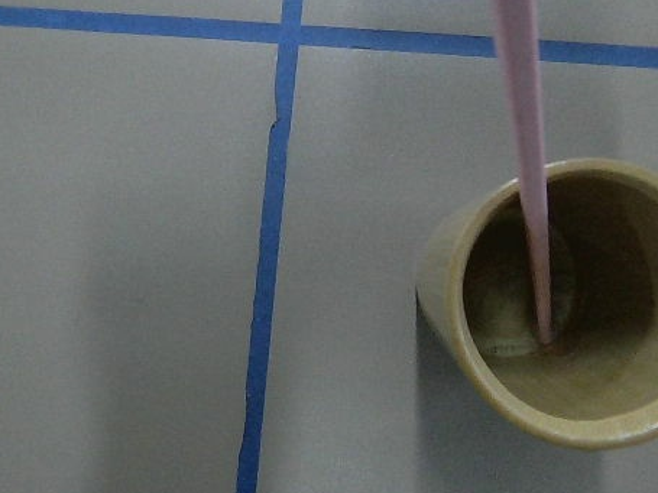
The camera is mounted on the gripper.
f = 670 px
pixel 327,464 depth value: 32.4 cm
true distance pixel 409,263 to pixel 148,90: 15.5 cm
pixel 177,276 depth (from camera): 32.7 cm
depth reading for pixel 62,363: 32.9 cm
